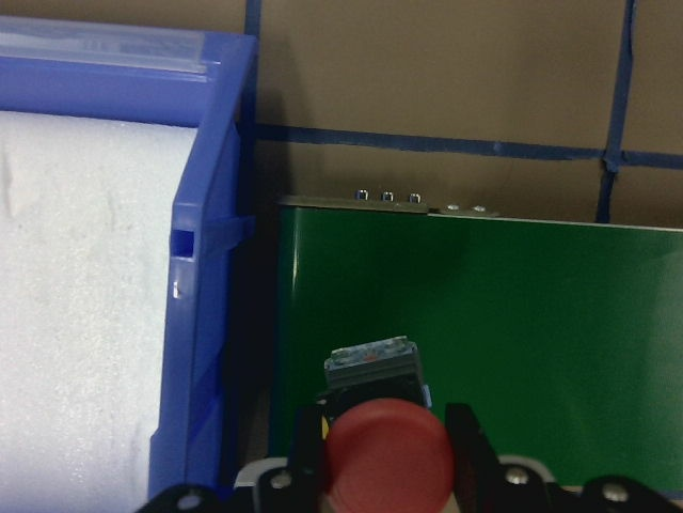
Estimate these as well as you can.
### How far back from the lens is the spot at pixel (324, 386)?
About 10.4 in

### From this vantage point, how far off is the spot at pixel (581, 389)?
About 10.8 in

### Need the closer of the spot at pixel (451, 213) and the spot at pixel (343, 472) to the camera.
The spot at pixel (343, 472)

### how far between the spot at pixel (451, 213) and the spot at pixel (324, 386)
About 4.5 in

### distance from camera to the spot at pixel (291, 360)?
About 10.6 in

